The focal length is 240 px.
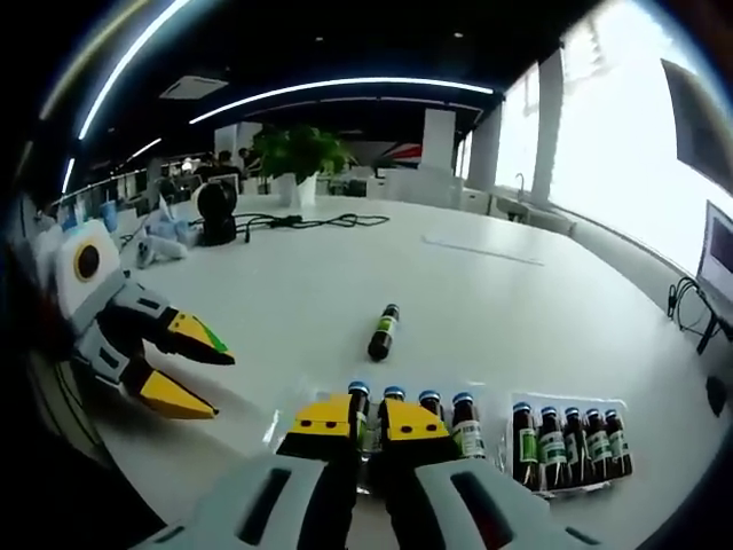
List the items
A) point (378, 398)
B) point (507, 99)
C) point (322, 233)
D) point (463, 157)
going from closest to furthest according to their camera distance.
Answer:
point (378, 398) < point (322, 233) < point (507, 99) < point (463, 157)

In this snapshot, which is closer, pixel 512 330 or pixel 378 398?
pixel 378 398

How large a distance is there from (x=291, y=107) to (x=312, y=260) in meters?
5.975

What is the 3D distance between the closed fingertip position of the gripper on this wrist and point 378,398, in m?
0.047

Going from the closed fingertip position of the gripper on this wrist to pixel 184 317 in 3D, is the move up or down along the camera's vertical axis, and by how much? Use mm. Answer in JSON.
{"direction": "up", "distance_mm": 31}

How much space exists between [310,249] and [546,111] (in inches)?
112.31

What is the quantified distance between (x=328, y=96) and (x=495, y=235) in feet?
17.616

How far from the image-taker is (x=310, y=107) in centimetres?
445.9

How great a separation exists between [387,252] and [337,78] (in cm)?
461.0

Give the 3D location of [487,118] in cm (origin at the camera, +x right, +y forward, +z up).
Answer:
(236.9, 393.2, 350.3)

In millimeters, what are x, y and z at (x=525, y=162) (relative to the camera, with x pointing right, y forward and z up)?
(1882, 2380, 1519)

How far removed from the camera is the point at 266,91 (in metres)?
3.373

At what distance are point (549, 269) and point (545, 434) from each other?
45.7 cm

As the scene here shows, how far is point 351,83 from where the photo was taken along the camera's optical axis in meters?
3.429

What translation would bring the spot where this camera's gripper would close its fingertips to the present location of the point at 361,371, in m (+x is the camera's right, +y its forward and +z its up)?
(-0.024, 0.059, -0.018)

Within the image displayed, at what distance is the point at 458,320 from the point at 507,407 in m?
0.122

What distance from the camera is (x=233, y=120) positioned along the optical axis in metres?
4.233

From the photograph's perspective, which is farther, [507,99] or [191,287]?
[507,99]

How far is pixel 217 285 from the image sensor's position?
11.36 inches

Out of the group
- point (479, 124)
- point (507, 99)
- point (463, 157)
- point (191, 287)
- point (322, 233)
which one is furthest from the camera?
point (463, 157)

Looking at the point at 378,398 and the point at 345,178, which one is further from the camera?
the point at 345,178

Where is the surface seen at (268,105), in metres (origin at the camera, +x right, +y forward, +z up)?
(-2.537, 4.136, 4.115)

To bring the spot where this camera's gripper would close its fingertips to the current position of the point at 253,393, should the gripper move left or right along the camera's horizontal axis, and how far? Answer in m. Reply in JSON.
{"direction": "left", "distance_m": 0.104}

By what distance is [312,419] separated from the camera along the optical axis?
0.081 m

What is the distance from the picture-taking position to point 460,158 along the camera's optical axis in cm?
529.1

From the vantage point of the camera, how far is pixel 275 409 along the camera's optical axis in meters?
0.143

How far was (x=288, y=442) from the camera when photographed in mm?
65
